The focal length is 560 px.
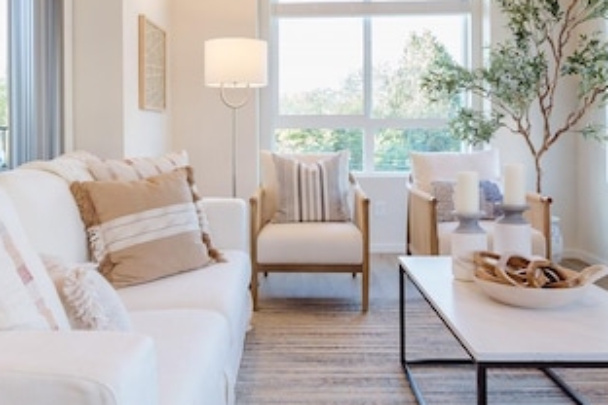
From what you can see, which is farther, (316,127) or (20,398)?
(316,127)

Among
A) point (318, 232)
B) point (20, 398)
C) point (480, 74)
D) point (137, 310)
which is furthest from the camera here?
point (480, 74)

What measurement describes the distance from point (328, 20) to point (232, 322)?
3.29 m

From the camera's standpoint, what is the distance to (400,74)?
15.3 feet

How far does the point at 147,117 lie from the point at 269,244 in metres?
1.30

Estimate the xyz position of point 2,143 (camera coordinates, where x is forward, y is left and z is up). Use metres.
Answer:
(3.25, 1.81, 0.36)

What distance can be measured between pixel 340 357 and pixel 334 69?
277 centimetres

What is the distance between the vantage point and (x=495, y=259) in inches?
77.8

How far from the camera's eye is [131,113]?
132 inches

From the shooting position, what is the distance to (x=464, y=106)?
15.1ft

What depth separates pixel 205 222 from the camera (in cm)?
248

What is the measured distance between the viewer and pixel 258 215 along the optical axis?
10.6 ft

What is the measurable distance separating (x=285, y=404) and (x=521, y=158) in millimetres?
3072

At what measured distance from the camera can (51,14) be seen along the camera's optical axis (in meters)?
3.02

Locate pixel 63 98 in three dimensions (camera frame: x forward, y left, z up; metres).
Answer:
(3.11, 1.39, 0.60)

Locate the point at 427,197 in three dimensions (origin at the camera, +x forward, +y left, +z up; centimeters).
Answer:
(334, -73, 4)

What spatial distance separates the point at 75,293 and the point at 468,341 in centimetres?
100

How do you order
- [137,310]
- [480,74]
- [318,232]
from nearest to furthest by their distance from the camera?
[137,310] < [318,232] < [480,74]

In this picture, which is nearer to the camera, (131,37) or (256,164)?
(131,37)

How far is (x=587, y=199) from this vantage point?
4.37 meters

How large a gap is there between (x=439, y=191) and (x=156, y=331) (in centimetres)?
240

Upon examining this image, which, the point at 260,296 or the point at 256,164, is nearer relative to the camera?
the point at 260,296

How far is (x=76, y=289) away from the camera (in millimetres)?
1366
